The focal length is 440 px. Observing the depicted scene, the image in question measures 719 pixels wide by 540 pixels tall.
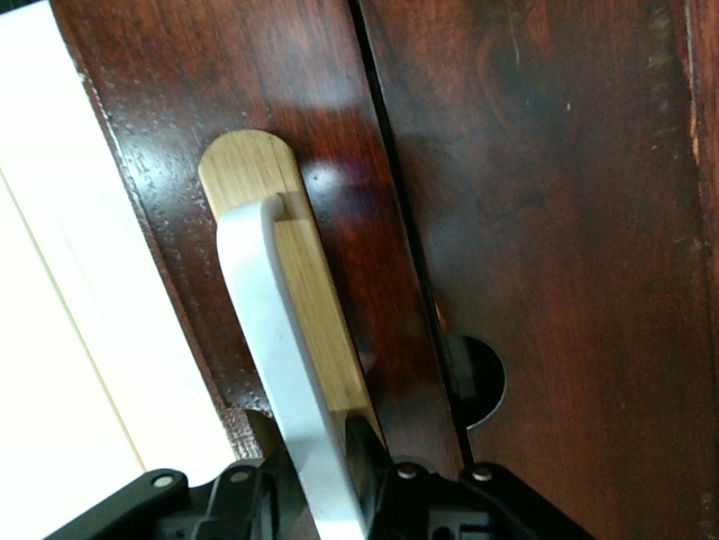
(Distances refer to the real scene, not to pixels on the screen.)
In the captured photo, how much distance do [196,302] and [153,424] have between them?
0.195ft

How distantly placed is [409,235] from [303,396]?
6.7 centimetres

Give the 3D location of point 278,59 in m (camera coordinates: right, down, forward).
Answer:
(-0.028, -0.071, 0.141)

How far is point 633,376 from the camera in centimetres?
16.9

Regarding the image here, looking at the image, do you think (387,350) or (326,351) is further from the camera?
(387,350)

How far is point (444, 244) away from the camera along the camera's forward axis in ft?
0.512

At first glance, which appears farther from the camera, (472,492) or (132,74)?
(132,74)

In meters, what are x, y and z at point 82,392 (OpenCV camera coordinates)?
(-0.115, 0.047, 0.178)

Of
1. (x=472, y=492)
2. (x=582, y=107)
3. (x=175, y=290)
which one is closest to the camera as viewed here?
(x=472, y=492)

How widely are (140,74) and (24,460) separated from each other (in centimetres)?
16.9

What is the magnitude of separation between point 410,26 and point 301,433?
0.129 m

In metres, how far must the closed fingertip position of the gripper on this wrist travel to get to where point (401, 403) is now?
0.029

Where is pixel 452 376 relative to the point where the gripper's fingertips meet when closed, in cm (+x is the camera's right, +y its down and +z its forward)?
(4.7, -1.3, 0.7)

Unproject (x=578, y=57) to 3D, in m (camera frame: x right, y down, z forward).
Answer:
(0.069, -0.070, 0.138)

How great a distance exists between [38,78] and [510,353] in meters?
0.192

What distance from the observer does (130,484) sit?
107 mm

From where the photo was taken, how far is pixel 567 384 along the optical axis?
6.69 inches

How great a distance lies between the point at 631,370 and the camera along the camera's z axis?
0.168m

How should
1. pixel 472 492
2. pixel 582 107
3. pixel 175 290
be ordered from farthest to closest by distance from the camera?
1. pixel 175 290
2. pixel 582 107
3. pixel 472 492

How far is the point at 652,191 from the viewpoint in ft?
0.490

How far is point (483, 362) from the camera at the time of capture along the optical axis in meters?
0.168

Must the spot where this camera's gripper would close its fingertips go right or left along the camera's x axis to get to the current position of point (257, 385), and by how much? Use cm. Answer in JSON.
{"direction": "left", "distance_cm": 3.0}

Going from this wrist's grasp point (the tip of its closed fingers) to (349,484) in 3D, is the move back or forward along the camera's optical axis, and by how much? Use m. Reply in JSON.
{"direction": "back", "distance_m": 0.033}

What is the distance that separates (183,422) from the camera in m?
0.180

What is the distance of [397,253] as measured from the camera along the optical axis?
0.157 metres

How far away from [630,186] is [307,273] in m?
0.115
